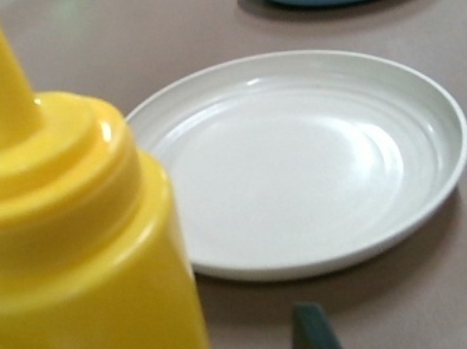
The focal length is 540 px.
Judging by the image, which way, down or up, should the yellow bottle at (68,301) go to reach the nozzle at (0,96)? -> up
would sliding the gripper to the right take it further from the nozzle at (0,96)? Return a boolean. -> true
